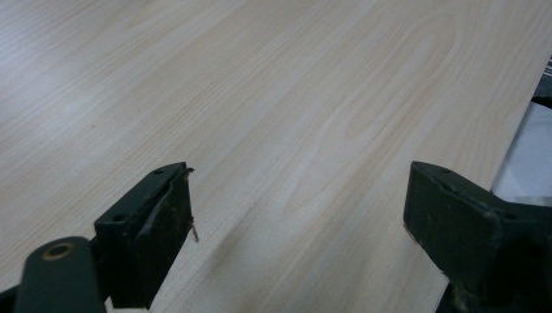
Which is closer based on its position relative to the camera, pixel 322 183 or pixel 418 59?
pixel 322 183

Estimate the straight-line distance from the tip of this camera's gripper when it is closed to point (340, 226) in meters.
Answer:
0.03

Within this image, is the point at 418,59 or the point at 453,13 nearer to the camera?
the point at 418,59

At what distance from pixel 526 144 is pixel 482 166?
28 millimetres

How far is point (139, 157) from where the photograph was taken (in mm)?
142

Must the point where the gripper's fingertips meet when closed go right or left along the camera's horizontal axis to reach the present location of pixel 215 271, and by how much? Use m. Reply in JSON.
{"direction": "left", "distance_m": 0.034}

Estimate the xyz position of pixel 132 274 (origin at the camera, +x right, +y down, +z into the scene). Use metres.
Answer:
(-0.033, 0.027, 0.064)

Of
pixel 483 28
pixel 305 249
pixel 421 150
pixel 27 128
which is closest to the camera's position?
pixel 305 249

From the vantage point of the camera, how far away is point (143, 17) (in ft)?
0.68

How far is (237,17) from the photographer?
0.654 ft

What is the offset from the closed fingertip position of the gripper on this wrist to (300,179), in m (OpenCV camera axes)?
(0.001, 0.003, 0.017)

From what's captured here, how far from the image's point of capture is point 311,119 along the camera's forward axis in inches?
5.83

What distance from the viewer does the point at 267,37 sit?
18.6cm

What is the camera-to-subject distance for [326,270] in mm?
110

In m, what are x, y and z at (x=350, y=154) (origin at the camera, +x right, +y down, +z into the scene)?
(0.036, -0.001, 0.136)

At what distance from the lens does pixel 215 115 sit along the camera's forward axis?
153 millimetres

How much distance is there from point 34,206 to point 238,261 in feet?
0.33

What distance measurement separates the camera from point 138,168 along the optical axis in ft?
0.46

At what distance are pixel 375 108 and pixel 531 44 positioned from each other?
10.9 centimetres

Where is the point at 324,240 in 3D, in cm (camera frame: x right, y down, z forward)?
(2.0, 3.4, 11.6)

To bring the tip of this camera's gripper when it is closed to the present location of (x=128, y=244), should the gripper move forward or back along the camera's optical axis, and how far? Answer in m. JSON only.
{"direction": "back", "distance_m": 0.052}

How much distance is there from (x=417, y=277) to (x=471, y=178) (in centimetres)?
5.3

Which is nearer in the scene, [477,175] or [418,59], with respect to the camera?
[477,175]

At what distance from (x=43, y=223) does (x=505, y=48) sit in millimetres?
262

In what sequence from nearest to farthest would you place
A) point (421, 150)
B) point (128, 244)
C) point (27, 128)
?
point (128, 244)
point (421, 150)
point (27, 128)

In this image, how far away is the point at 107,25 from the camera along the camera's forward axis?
0.672 feet

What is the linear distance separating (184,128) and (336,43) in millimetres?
107
